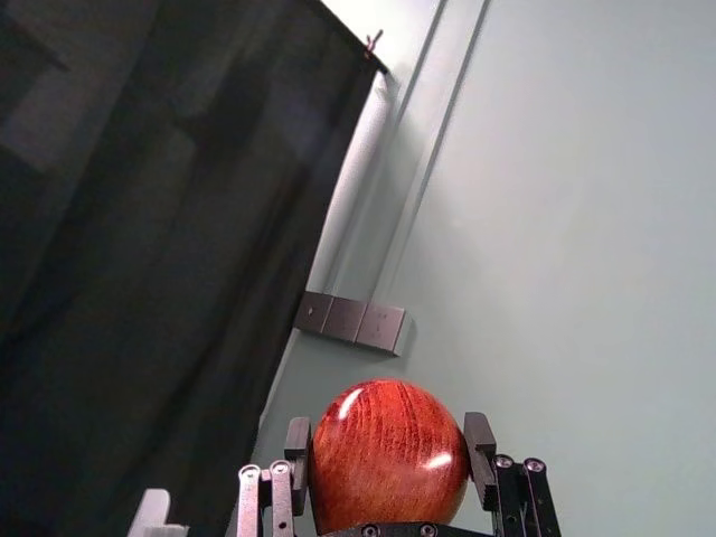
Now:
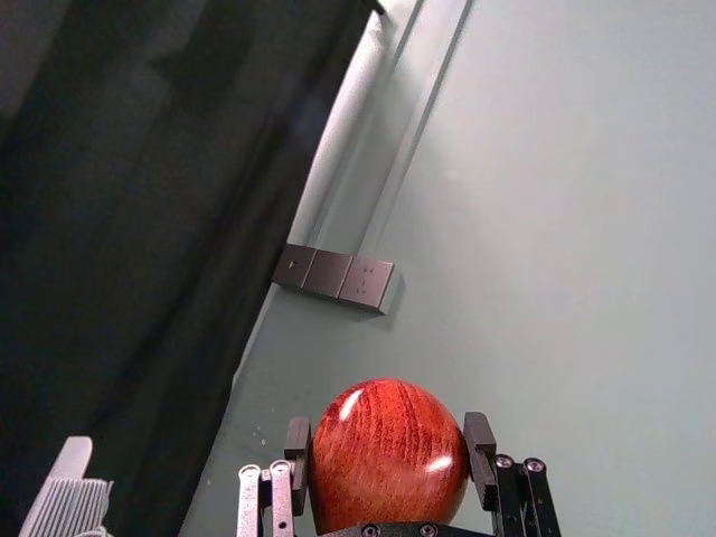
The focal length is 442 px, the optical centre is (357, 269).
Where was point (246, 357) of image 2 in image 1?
[271, 399]
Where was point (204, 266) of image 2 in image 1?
[231, 316]
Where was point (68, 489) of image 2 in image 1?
[155, 533]
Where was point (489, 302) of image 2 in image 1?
[495, 344]
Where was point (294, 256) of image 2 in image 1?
[313, 303]
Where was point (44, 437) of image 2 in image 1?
[90, 481]
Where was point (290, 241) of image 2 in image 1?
[308, 288]
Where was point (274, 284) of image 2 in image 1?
[295, 329]
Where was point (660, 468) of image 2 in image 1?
[659, 500]
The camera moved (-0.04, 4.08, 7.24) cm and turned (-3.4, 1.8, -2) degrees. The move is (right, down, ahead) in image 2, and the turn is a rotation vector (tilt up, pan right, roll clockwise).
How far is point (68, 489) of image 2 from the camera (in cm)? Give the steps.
Same point in image 1: (155, 533)
Lens distortion: small
With the camera's turn undone = (155, 533) rotated by (3.4, -1.8, 2) degrees = (136, 495)
Disparity in x = 136 - 68 = 68 px
Pixels from centre = 136 - 357 = -221 px
Depth = (focal length * move right - pixels from centre * move ahead) / disparity = (442 * (-0.04) - (-221) * 7.24) / 68 = (-17.68 - (-1600.04)) / 68 = 1582.36 / 68 = 23.3 cm
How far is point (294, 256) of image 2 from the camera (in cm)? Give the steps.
Same point in image 1: (313, 303)
Lens distortion: small
With the camera's turn undone = (313, 303) rotated by (3.4, -1.8, 2) degrees = (298, 275)
Disparity in y = 275 - 256 = 19 px
Pixels from centre = 275 - 269 = 6 px
Depth = (focal length * move down - pixels from centre * move ahead) / disparity = (442 * 4.08 - 6 * 7.24) / 19 = (1803.36 - 43.44) / 19 = 1759.92 / 19 = 92.6 cm
